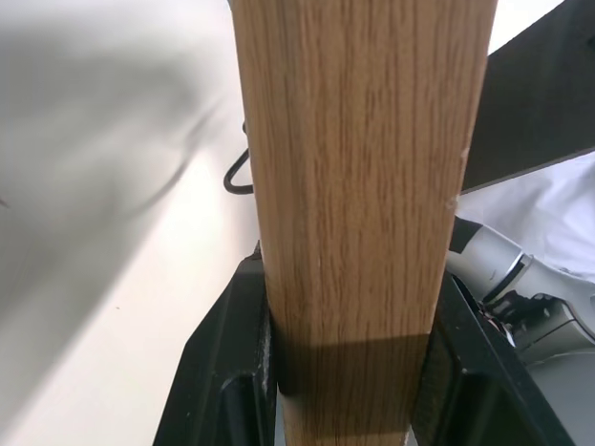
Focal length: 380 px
please estimate depth for the spot at (x=393, y=137)
[centimeters] Format: JSON
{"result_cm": 5.6}
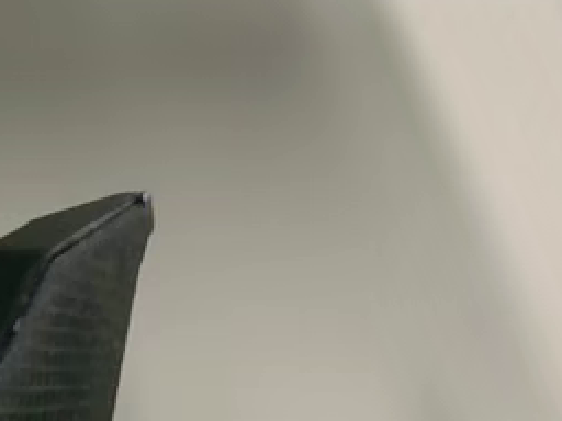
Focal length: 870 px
please estimate depth for the spot at (x=497, y=272)
[centimeters] Format: JSON
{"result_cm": 24.7}
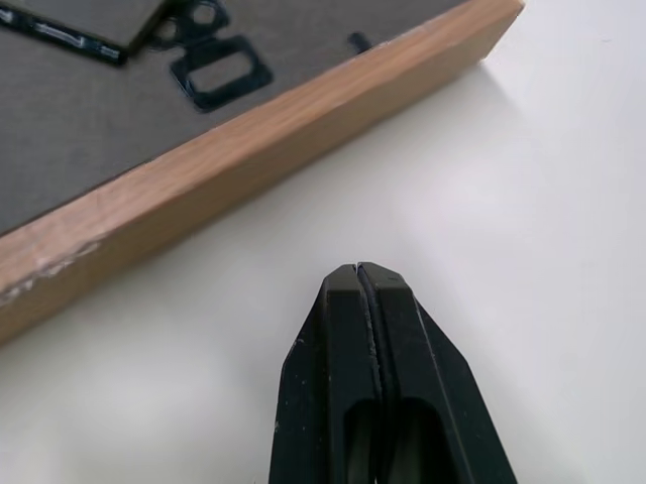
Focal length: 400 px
please estimate depth for the spot at (x=447, y=404)
[centimeters] Format: JSON
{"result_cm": 5.7}
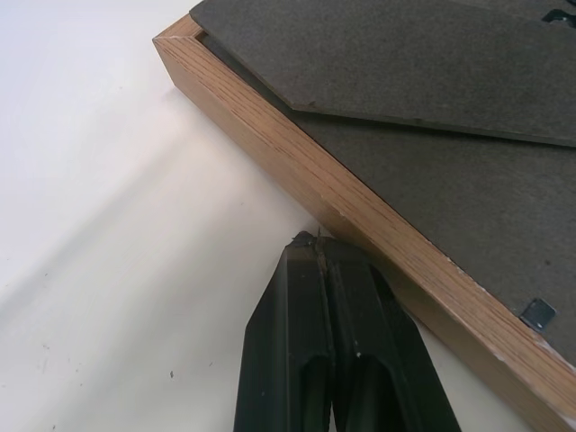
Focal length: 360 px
please estimate depth for the spot at (x=484, y=298)
[centimeters] Format: JSON
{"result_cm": 7.7}
